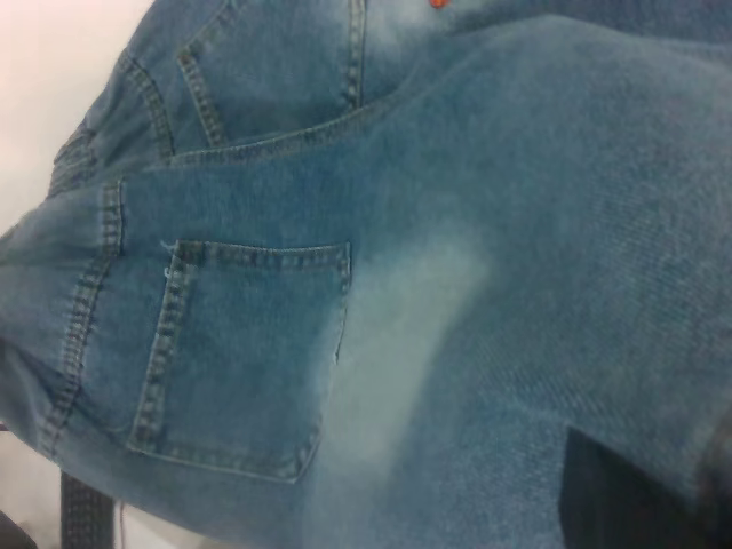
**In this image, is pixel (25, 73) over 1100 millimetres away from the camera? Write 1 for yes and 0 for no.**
0

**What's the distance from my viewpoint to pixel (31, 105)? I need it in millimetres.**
~595 millimetres

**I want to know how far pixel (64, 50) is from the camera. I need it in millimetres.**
~565 millimetres

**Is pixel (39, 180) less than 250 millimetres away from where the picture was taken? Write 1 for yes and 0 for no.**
0

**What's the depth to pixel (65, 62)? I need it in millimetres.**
~564 millimetres

